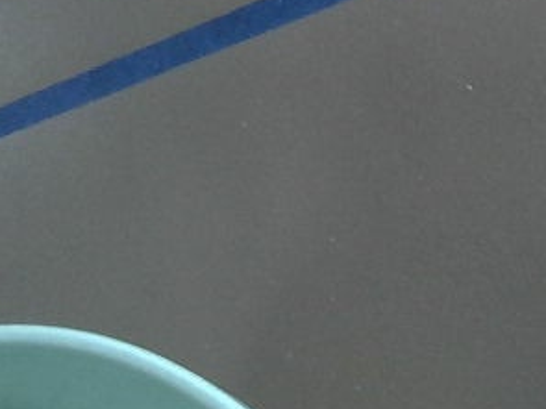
Query: i need the depth for pixel <322, 228>
(Unit: centimeters) Digits only.
Result: 22.8
Query: what depth is pixel <458, 10> at
(Unit: centimeters) Digits only.
Result: 22.0
Query: please estimate depth for pixel <206, 315>
(Unit: centimeters) Digits only.
Result: 23.9
Query: How far does pixel <184, 204> sit from pixel <215, 330>? (Unit: centimeters) Digits only.
Result: 3.8
Query: From the camera, how far is pixel <445, 176>? (Unit: centimeters) Digits only.
Result: 21.5
Query: Pixel <417, 337> closer than 42 centimeters to the lens? Reply YES or NO.
Result: YES
Query: Please give distance of pixel <458, 10> from pixel <417, 337>. (Unit: centimeters) Digits only.
Result: 8.5
